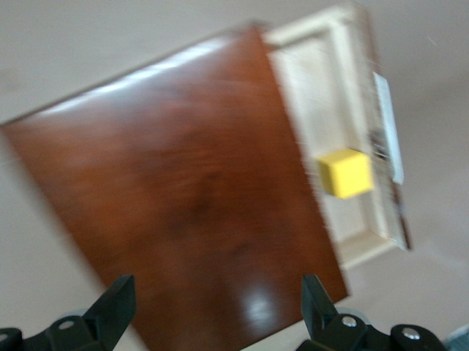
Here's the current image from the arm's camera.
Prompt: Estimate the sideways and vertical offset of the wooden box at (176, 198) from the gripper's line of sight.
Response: Adjust 0.050 m left and 0.031 m up.

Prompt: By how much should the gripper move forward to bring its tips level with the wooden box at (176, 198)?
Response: I'd say 0.124 m.

